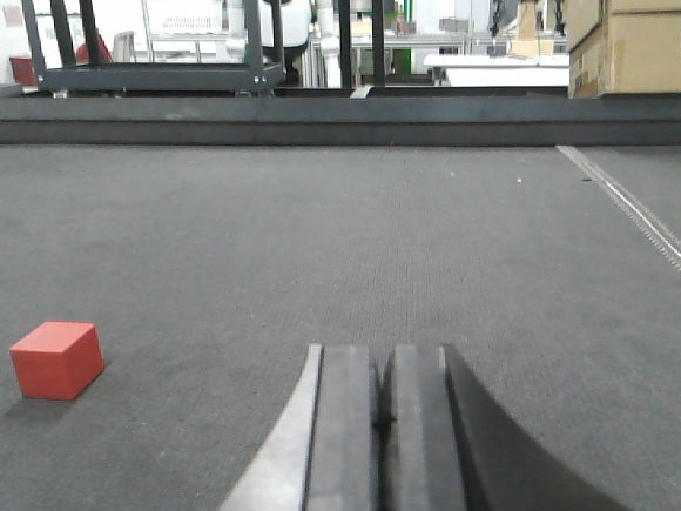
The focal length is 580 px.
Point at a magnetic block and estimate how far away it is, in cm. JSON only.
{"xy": [59, 360], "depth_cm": 35.1}
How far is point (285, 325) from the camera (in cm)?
44.0
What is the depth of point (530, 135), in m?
0.983
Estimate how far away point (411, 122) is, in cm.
99.1
